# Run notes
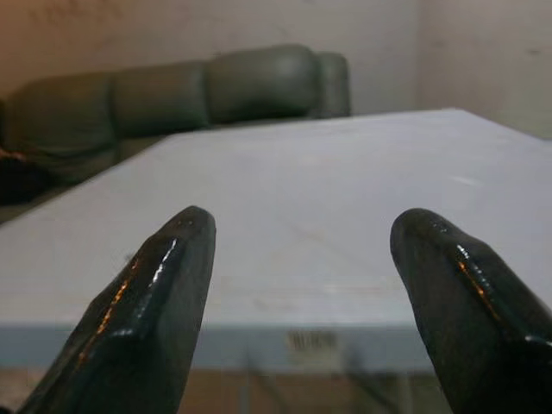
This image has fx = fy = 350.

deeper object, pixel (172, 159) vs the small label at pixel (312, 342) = pixel (172, 159)
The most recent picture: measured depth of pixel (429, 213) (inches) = 3.6
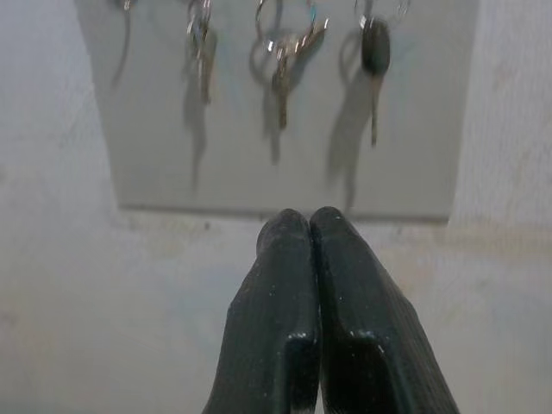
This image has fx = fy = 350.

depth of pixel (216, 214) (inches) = 13.3
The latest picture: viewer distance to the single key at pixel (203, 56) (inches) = 11.2
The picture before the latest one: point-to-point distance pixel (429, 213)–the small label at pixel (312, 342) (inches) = 6.0
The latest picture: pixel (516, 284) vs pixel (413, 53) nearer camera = pixel (413, 53)
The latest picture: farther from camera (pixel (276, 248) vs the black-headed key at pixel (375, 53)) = black-headed key at pixel (375, 53)
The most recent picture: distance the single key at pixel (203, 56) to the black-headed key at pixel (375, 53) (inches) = 5.4
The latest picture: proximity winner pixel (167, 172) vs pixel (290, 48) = pixel (290, 48)
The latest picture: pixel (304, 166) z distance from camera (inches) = 11.6
